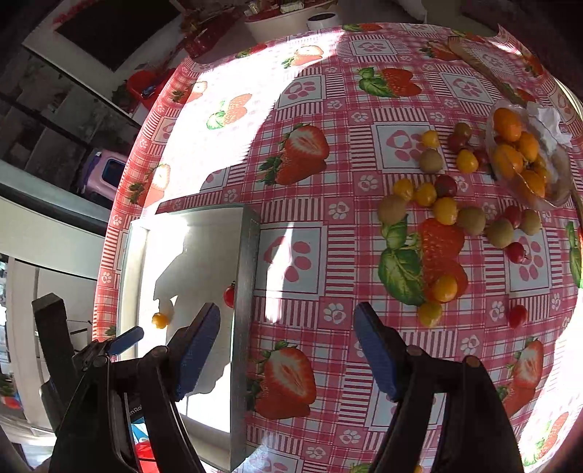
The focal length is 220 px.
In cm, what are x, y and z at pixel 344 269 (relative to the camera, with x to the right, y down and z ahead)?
(5.1, 1.8, 18.9)

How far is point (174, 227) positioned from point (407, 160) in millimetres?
291

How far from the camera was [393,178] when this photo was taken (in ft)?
0.624

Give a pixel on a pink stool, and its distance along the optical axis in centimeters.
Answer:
(109, 171), 104.5 centimeters

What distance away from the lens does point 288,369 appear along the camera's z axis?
0.185 m

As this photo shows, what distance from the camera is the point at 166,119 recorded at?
0.348 metres

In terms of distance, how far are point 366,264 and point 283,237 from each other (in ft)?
0.271

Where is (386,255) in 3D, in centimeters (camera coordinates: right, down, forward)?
(8.6, 0.6, 17.8)

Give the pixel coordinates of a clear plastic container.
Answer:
[525, 164]

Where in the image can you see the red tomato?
[230,295]

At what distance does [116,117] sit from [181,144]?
184.1 cm

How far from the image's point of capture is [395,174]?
19.0 centimetres

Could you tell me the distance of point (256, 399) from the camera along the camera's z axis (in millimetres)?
187

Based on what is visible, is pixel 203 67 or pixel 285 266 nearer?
pixel 285 266

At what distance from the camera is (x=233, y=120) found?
0.297m

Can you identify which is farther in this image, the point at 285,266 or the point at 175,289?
the point at 175,289

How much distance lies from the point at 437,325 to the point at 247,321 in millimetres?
169

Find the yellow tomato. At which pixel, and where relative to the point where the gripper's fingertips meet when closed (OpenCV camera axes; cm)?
(160, 320), offset (-15.3, 5.1, 10.1)

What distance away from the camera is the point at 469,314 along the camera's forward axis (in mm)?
137

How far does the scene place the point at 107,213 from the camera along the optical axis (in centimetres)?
107.5

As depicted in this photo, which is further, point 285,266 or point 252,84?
point 252,84
